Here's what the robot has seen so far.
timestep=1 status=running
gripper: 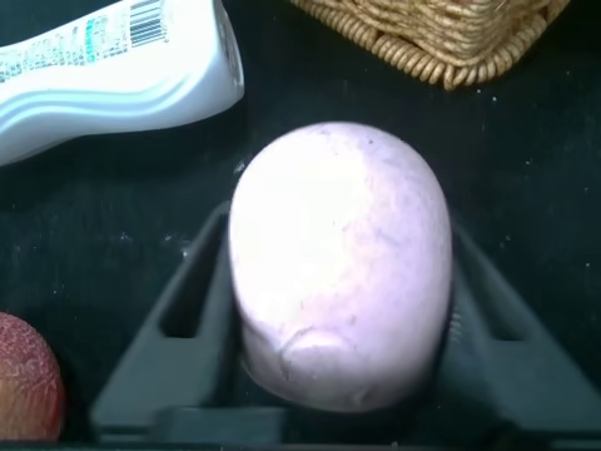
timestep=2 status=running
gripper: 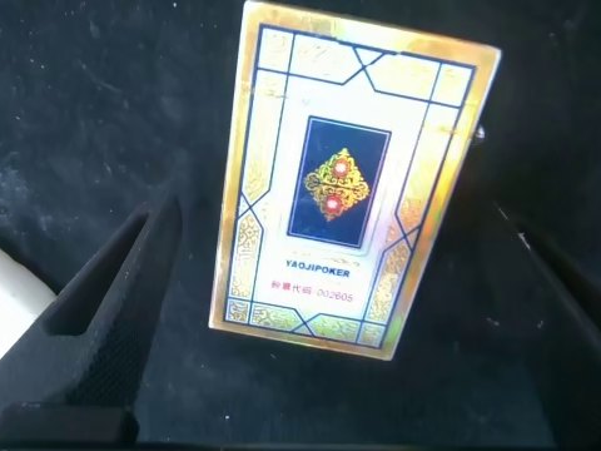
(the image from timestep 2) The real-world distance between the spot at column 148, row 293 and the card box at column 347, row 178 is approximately 2.3 inches.
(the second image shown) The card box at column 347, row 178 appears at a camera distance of 4.2 inches.
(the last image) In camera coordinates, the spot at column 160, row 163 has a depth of 5.0 inches.
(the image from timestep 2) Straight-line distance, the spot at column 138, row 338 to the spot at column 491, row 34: 4.6 inches.
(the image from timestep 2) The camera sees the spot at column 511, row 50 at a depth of 4.3 inches.
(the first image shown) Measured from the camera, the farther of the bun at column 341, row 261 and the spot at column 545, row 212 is the spot at column 545, row 212.
